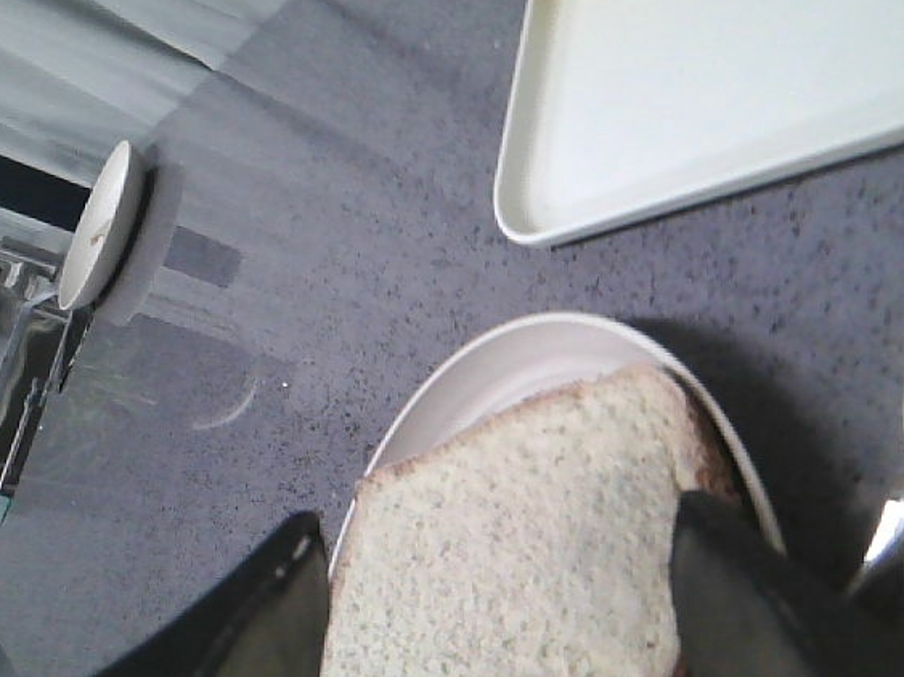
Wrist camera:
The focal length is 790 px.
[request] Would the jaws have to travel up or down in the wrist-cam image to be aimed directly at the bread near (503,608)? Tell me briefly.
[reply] Down, in the camera frame.
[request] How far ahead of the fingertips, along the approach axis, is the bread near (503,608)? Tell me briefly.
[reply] Approx. 2.0 in.
